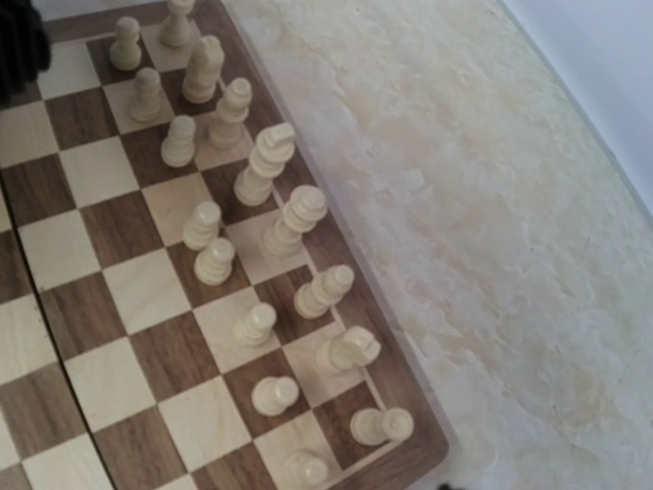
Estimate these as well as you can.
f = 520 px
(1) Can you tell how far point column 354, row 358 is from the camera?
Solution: Depth: 208 millimeters.
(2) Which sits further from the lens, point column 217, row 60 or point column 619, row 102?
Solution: The farther one is point column 619, row 102.
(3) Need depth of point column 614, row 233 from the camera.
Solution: It's roughly 376 millimeters from the lens.
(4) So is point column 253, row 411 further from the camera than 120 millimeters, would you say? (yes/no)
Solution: yes
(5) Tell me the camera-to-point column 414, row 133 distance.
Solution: Approximately 337 millimeters.
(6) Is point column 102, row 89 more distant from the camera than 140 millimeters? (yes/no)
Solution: yes
